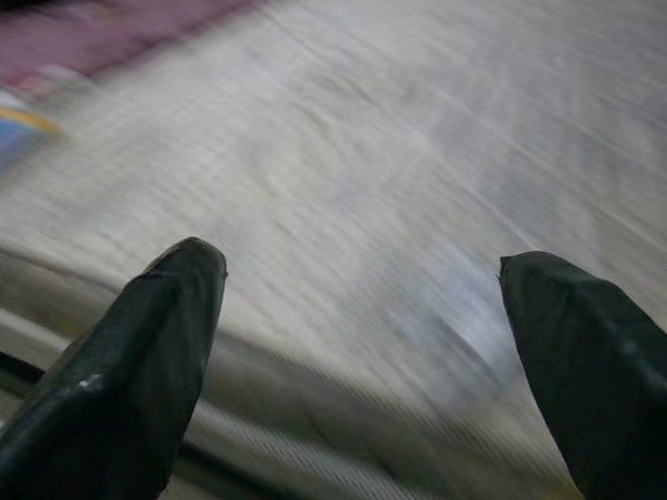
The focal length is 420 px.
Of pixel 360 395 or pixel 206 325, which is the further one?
pixel 360 395

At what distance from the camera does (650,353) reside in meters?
0.061

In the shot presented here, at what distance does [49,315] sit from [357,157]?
31.8 cm

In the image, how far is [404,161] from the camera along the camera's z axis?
17.51 inches

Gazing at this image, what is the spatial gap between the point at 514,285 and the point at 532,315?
10 millimetres

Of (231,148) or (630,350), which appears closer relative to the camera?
(630,350)

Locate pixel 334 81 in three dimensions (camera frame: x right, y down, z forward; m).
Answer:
(0.001, -0.237, 0.616)

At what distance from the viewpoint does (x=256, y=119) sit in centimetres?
53.8

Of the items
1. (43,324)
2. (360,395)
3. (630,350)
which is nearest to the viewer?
(630,350)

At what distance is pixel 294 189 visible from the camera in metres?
0.418

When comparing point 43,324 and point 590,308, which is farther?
point 43,324

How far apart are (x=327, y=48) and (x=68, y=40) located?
48.2 centimetres

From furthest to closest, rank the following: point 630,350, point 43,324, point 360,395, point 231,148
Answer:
1. point 231,148
2. point 43,324
3. point 360,395
4. point 630,350

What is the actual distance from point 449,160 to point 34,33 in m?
0.847

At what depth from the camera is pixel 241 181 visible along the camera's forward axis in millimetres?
433

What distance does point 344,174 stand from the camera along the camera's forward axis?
1.419 feet

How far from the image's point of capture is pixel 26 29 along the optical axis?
32.71 inches

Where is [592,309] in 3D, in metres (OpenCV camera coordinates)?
(0.043, 0.011, 0.070)

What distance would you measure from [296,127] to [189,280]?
46.4 cm

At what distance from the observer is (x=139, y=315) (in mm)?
65

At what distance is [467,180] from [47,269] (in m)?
0.382

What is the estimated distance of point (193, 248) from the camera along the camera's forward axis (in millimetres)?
90

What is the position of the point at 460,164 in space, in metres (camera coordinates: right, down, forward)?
(0.130, -0.083, 0.436)
